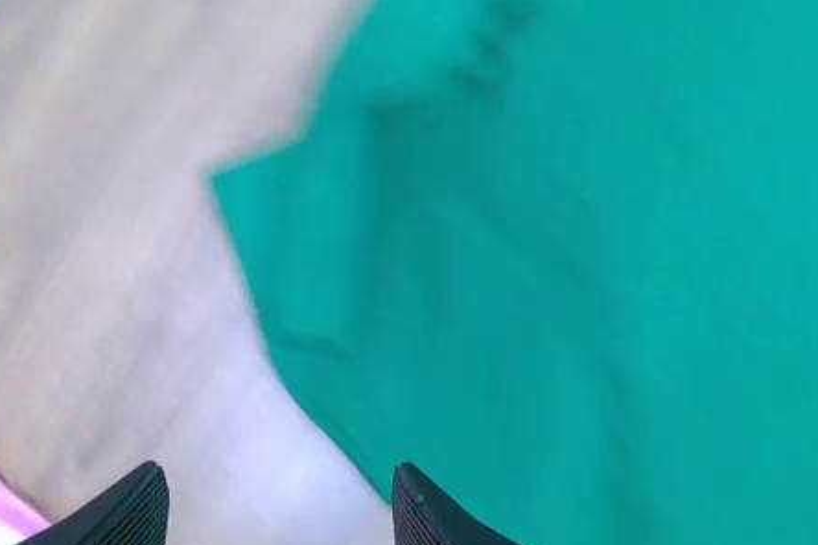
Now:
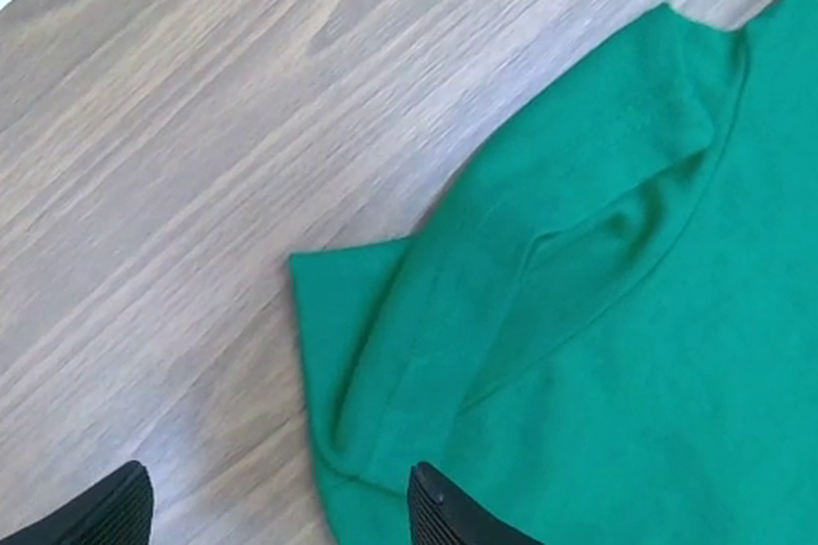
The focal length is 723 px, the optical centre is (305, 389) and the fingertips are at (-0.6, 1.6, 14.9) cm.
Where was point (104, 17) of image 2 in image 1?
[39, 27]
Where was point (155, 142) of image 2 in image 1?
[92, 112]
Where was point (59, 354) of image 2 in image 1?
[61, 293]
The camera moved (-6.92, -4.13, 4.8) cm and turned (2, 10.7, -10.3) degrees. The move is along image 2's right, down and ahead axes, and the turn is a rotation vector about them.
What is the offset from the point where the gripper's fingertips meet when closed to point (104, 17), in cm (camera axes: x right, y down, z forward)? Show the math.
Same point in image 1: (39, 27)
Lens distortion: small
Corrected for the turn = (39, 27) rotated by (-2, -10.7, 10.3) degrees = (-45, -27)
Shift in x = -45 - 104 = -149 px
Pixels from centre = -45 - 305 = -350 px
Depth = (focal length * move right - pixels from centre * move ahead) / shift = (723 * (-6.92) - (-350) * 4.8) / (-149) = (-5003.16 - (-1680)) / (-149) = -3323.16 / (-149) = 22.3 cm
Right of the camera ≈ -6.3 cm
Down from the camera ≈ -11.6 cm
Offset = (right, down, depth) - fingertips = (-6.3, -11.6, 22.3) - (-0.6, 1.6, 14.9) = (-5.7, -13.2, 7.4) cm
Between the fingers? no
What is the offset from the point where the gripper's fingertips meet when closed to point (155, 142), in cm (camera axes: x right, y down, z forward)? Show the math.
Same point in image 1: (92, 112)
Lens distortion: small
Corrected for the turn = (92, 112) rotated by (-2, -10.7, 10.3) degrees = (-4, 75)
Shift in x = -4 - 155 = -159 px
Pixels from centre = -4 - 305 = -309 px
Depth = (focal length * move right - pixels from centre * move ahead) / shift = (723 * (-6.92) - (-309) * 4.8) / (-159) = (-5003.16 - (-1483.2)) / (-159) = -3519.96 / (-159) = 22.1 cm
Right of the camera = (x - centre x) * depth / focal length = (155 - 305) * 22.1 / 723 = -4.6 cm
Down from the camera = (y - centre y) * depth / focal length = (142 - 389) * 22.1 / 723 = -7.6 cm
Offset = (right, down, depth) - fingertips = (-4.6, -7.6, 22.1) - (-0.6, 1.6, 14.9) = (-4.0, -9.2, 7.2) cm
Between the fingers? no
